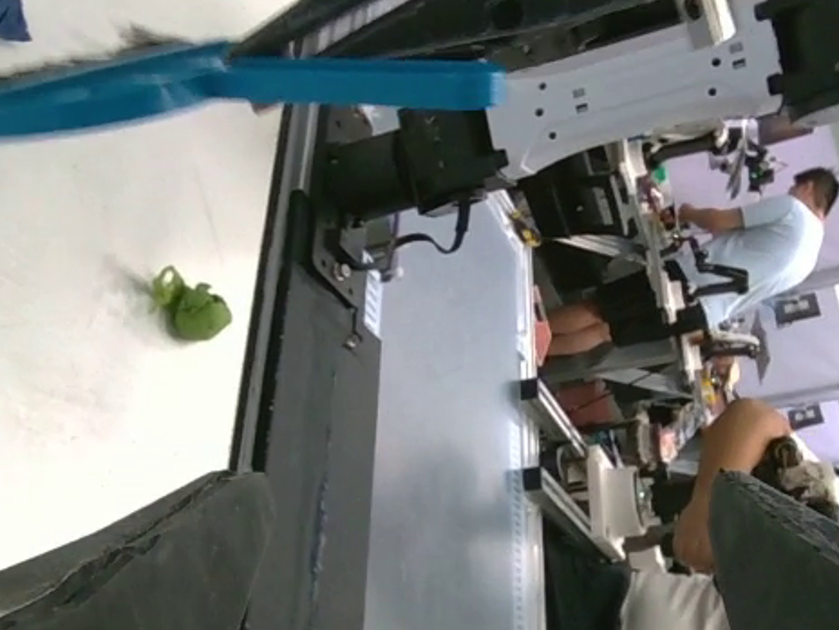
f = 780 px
[INFO] the green scrap located at (192,305) forward offset from the jaw tips along the gripper's pointing direction (mm): 221
[INFO] L/R of the green scrap located at (192,305) w.r.t. gripper: left
